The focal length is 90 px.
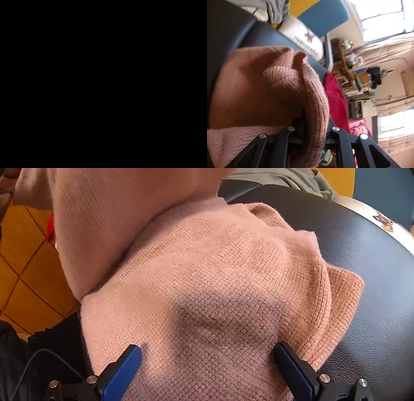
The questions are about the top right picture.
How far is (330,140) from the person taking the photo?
6.6 cm

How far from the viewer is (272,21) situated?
0.526 metres

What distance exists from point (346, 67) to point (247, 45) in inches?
46.46

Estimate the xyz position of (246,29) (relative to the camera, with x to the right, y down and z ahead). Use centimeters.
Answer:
(-24.3, -20.7, 24.1)

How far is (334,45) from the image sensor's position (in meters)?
1.386

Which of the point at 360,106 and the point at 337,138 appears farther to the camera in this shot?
the point at 360,106

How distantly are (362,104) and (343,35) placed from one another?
83.41 inches

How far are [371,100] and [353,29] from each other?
2.232 metres

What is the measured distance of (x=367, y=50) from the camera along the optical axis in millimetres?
1359

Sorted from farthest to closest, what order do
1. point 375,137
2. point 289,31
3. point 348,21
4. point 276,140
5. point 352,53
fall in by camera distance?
point 375,137 > point 352,53 > point 348,21 > point 289,31 > point 276,140

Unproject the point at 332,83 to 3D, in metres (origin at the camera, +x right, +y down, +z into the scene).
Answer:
(0.157, -0.006, 0.641)

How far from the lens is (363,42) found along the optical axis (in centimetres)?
135.7

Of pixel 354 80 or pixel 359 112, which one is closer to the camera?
pixel 354 80

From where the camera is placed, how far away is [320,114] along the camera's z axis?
0.244 feet

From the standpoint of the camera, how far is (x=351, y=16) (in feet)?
3.136

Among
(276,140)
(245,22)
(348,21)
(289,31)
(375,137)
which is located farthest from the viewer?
(375,137)

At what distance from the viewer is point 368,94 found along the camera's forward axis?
7.878 feet

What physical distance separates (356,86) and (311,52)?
1385 millimetres

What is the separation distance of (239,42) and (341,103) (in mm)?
607

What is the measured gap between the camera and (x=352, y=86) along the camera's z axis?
1.719 m

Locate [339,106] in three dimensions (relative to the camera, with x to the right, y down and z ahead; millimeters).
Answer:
(176, 135, 534)

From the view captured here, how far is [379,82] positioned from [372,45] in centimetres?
141.4

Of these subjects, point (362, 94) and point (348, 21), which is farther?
point (362, 94)
